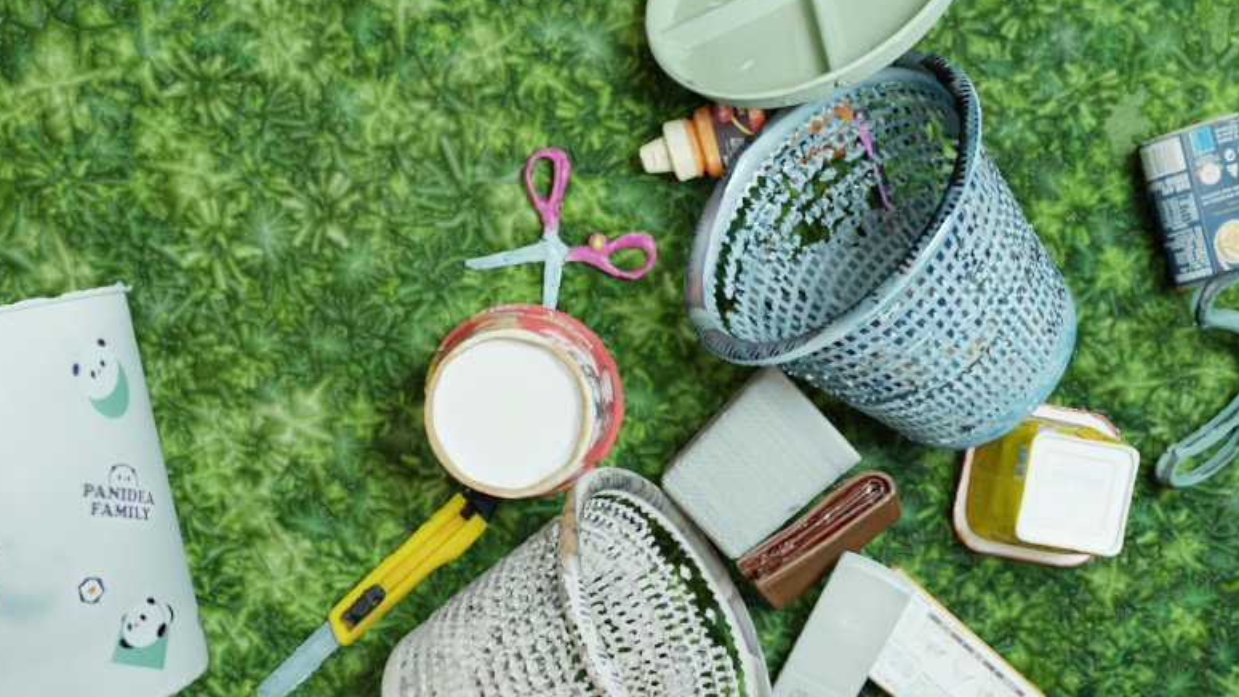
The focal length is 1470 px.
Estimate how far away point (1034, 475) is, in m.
0.978
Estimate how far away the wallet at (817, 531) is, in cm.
103.5
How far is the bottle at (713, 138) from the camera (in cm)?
101.5
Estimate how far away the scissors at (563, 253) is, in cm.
102.8
